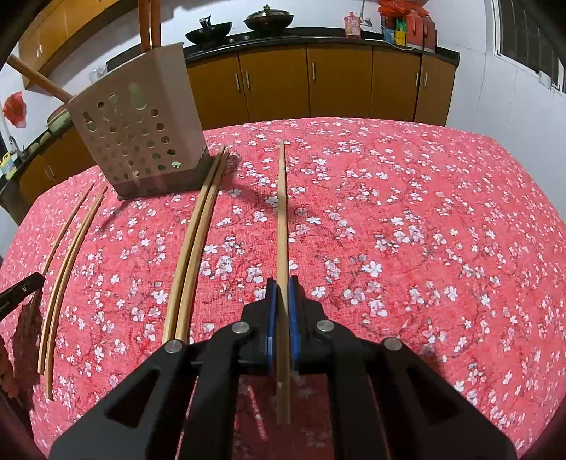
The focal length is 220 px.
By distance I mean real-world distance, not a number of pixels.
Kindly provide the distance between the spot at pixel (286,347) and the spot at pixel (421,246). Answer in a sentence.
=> The straight-line distance between the spot at pixel (286,347) and the spot at pixel (421,246) is 118 mm.
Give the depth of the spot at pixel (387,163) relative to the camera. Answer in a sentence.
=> The distance between the lens and the spot at pixel (387,163) is 210 mm.
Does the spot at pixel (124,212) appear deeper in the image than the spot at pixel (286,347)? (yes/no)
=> Yes
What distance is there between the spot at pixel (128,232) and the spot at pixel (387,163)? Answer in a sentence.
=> The segment joining the spot at pixel (128,232) and the spot at pixel (387,163) has a length of 275 mm.
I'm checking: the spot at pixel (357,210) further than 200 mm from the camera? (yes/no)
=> No
